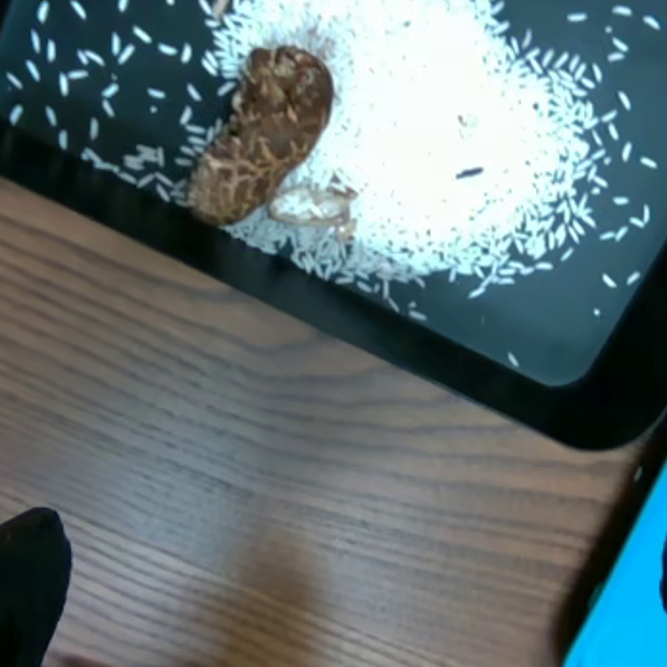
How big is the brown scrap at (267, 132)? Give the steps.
True span ≈ 6.2 cm
Edges: (223, 224), (307, 50)
Apparent span = √((307 − 223)² + (224 − 50)²) = 193 px
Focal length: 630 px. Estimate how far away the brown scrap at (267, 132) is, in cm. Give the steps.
Distance = focal length × true span / apparent span = 630 × 6.2 / 193 = 20.2 cm
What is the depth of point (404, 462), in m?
0.26
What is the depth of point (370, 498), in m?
0.26
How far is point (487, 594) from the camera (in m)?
0.28
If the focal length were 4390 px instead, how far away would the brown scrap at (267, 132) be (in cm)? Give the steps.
Distance = focal length × true span / apparent span = 4390 × 6.2 / 193 = 141.0 cm
